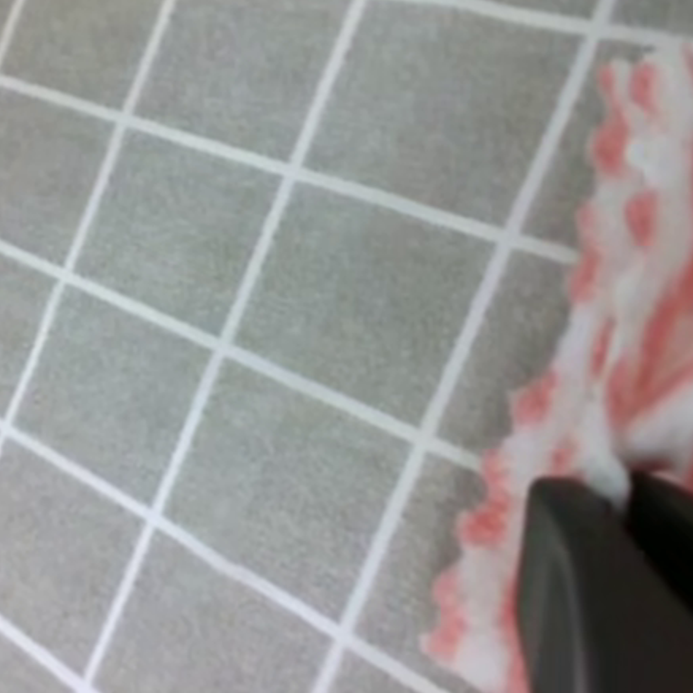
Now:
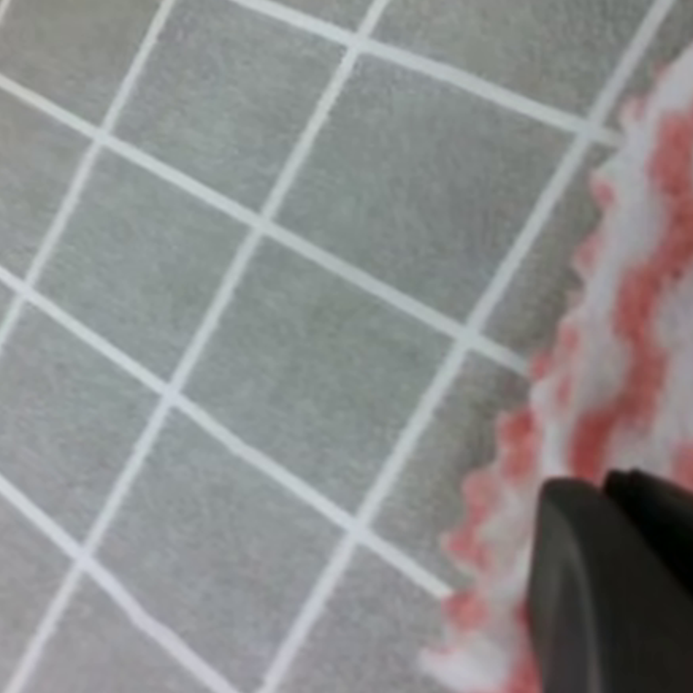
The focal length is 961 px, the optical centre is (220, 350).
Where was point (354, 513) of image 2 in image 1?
[338, 619]
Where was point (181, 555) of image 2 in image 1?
[179, 677]
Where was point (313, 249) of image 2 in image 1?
[272, 367]
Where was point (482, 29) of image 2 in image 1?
[403, 152]
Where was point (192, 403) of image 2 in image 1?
[174, 525]
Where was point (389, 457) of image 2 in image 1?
[365, 562]
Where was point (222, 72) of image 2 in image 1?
[171, 208]
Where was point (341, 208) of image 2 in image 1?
[294, 326]
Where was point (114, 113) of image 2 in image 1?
[75, 254]
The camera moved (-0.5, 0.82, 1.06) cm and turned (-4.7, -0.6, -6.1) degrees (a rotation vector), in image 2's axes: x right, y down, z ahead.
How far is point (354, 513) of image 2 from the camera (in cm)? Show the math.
Match in image 1: (338, 619)
Lens distortion: small
With the camera's turn undone = (338, 619) rotated by (4.7, 0.6, 6.1) degrees = (321, 547)
Disparity in y = 547 - 513 = 34 px
Pixels from centre = 547 - 350 = 197 px
Depth = (focal length * move down - pixels from centre * move ahead) / disparity = (961 * 0.82 - 197 * 1.06) / 34 = (788.02 - 208.82) / 34 = 579.2 / 34 = 17.0 cm
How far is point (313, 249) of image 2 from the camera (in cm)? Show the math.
Match in image 1: (272, 367)
Lens distortion: small
With the camera's turn undone = (272, 367) rotated by (4.7, 0.6, 6.1) degrees = (284, 294)
Disparity in y = 294 - 249 = 45 px
Pixels from centre = 294 - 350 = -56 px
Depth = (focal length * move down - pixels from centre * move ahead) / disparity = (961 * 0.82 - (-56) * 1.06) / 45 = (788.02 - (-59.36)) / 45 = 847.38 / 45 = 18.8 cm
